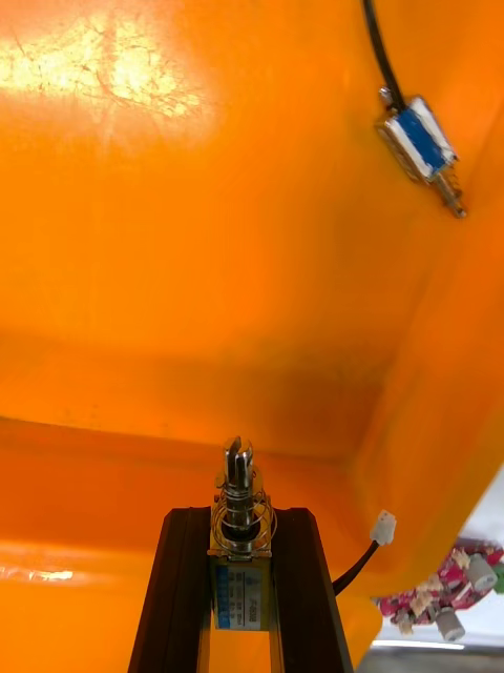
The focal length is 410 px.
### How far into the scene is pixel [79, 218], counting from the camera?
0.176m.

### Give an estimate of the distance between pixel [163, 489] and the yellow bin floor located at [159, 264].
0.106m.

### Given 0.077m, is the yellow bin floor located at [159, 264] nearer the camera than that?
No.

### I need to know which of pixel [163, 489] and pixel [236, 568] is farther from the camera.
Pixel [163, 489].

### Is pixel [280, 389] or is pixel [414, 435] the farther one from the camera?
Pixel [280, 389].

